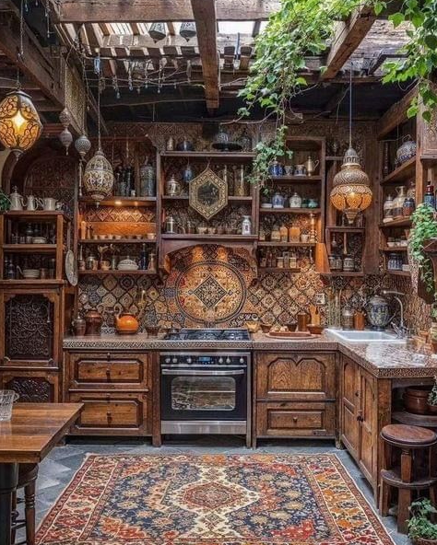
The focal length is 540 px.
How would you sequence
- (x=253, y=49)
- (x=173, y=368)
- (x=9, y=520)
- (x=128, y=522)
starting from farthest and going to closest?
1. (x=173, y=368)
2. (x=253, y=49)
3. (x=128, y=522)
4. (x=9, y=520)

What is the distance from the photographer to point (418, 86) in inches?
160

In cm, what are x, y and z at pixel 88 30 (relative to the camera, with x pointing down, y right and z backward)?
(-173, -93, -383)

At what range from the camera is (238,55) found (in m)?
4.14

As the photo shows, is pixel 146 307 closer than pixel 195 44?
No

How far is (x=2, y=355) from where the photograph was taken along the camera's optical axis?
5036 millimetres

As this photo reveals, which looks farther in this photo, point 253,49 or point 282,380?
point 282,380

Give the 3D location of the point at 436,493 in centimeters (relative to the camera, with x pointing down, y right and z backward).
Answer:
(138, 136, -335)

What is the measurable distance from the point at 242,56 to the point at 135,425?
339 cm

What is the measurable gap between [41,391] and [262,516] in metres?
2.52

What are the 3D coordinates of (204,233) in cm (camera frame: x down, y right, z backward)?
(-40, -15, -549)

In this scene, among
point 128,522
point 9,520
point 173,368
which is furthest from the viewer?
point 173,368

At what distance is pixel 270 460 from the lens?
461 cm

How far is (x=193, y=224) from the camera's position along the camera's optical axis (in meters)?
5.73

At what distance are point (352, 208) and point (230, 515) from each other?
8.58ft

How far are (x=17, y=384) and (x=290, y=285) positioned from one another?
2.95 metres

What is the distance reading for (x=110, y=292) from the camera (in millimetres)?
5798

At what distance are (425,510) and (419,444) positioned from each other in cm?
39

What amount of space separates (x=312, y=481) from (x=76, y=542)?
6.06 ft

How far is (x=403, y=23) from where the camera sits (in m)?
4.11

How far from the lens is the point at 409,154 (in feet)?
15.1

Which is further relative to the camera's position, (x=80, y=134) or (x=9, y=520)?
(x=80, y=134)

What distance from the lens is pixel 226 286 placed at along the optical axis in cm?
582
